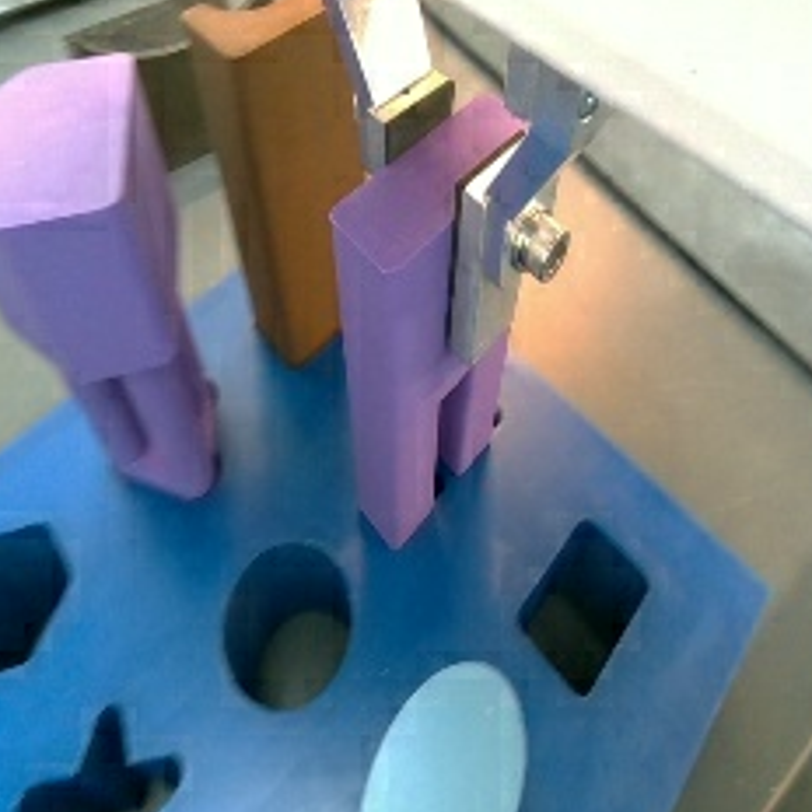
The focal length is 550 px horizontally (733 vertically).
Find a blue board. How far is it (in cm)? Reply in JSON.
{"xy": [138, 628], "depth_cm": 17.9}
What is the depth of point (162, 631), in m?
0.178
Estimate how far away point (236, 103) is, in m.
0.159
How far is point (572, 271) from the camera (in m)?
0.328
